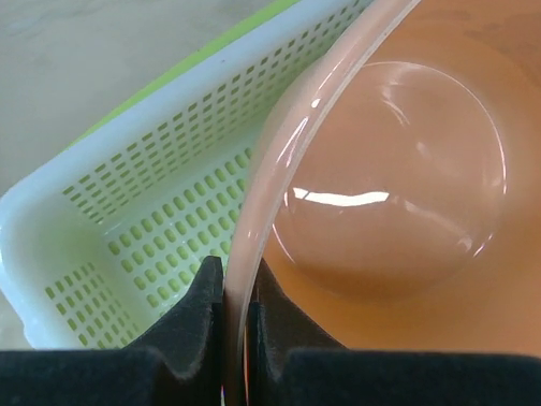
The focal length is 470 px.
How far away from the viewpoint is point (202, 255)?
338 mm

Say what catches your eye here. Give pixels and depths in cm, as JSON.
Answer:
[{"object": "orange bowl", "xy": [474, 222], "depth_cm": 22.2}]

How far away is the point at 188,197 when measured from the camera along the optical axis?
338mm

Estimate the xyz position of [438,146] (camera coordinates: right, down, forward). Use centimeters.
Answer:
(7.6, -2.6, 21.7)

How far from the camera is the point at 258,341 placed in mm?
85

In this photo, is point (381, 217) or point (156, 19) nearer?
point (381, 217)

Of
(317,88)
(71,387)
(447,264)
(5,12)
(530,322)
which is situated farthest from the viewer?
(5,12)

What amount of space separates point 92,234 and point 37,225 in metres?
0.079

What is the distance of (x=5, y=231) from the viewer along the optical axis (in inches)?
8.15

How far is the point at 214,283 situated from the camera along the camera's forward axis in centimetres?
11.4

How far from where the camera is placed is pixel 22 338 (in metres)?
0.314

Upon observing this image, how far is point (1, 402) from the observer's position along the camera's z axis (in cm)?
3.1

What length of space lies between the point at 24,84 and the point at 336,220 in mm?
254

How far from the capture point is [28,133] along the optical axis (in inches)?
12.77

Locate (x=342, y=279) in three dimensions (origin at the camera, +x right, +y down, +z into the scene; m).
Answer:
(0.033, 0.036, 0.219)

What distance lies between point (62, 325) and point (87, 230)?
0.082 metres

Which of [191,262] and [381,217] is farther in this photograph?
[191,262]
